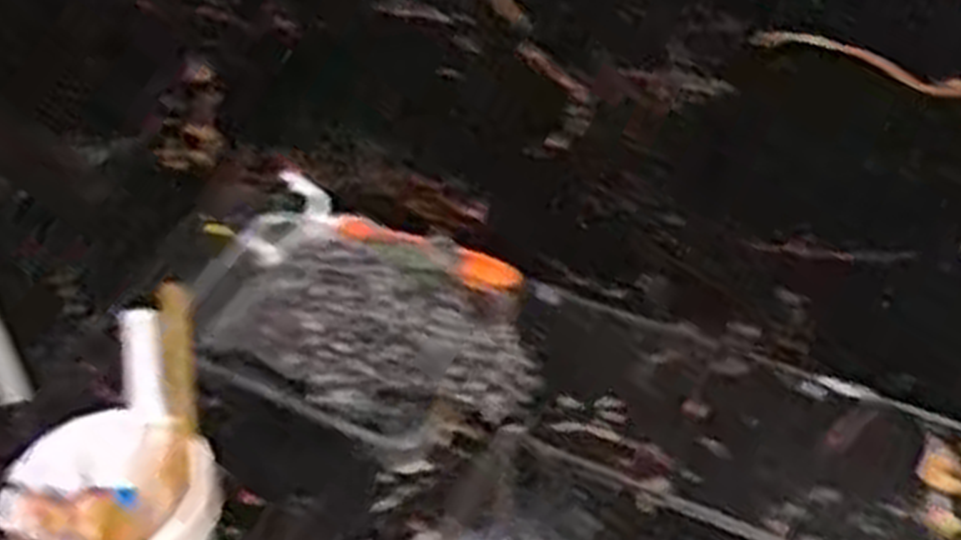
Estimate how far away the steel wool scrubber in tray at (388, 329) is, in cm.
68.2
